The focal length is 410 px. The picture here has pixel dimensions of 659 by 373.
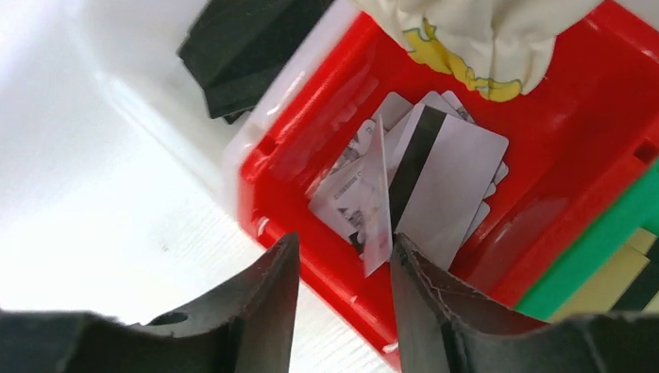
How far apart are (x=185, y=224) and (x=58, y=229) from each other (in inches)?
4.14

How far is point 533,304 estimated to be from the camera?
15.0cm

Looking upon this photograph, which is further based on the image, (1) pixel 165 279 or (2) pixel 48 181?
(2) pixel 48 181

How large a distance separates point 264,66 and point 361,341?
6.93 inches

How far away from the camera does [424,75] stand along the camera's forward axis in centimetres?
22.6

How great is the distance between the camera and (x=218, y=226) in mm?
269

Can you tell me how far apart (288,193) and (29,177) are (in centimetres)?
21.7

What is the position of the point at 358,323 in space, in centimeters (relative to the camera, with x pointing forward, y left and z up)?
(20.6, -1.5, -7.0)

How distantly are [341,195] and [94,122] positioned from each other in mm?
186

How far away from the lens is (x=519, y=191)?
0.21 m

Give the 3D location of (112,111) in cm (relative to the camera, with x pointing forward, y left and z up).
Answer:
(28.9, 14.9, 5.1)

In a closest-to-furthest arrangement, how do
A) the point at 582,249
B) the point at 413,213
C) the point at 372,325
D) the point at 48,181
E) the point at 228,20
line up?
the point at 582,249 < the point at 372,325 < the point at 413,213 < the point at 228,20 < the point at 48,181

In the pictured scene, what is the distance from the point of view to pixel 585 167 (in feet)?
0.53

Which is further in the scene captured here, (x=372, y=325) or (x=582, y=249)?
(x=372, y=325)

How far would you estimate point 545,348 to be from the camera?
0.125 ft

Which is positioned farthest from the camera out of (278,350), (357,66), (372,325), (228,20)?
(228,20)

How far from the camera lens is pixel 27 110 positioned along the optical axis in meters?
0.31

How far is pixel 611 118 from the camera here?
0.565ft

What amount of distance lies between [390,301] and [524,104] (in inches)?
5.02

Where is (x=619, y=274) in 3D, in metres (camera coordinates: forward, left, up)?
(0.201, -0.150, -0.045)

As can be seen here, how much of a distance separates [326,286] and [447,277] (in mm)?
114

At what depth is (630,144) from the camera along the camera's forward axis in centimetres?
14.2

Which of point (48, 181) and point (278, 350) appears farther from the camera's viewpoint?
point (48, 181)
